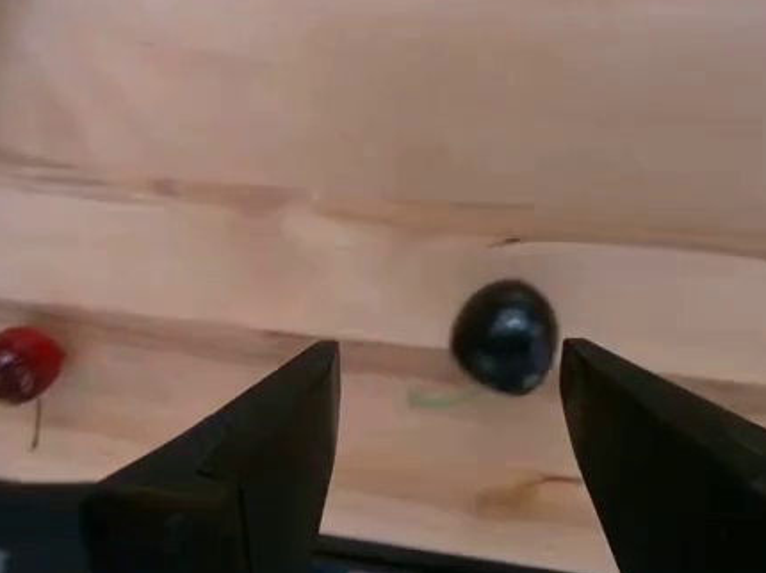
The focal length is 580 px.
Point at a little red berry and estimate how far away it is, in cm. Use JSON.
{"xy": [18, 360], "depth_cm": 16.5}
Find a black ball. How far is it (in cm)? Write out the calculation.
Location: (505, 333)
Edges: (483, 383), (531, 287)
Apparent size = sqrt((531 - 483)^2 + (383 - 287)^2) = 107 px
Real size: about 2.5 cm
Distance = focal length * real size / apparent size = 580 * 2.5 / 107 = 13.6 cm
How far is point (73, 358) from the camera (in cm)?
18.2
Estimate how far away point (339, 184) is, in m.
0.14
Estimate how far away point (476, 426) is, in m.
0.17
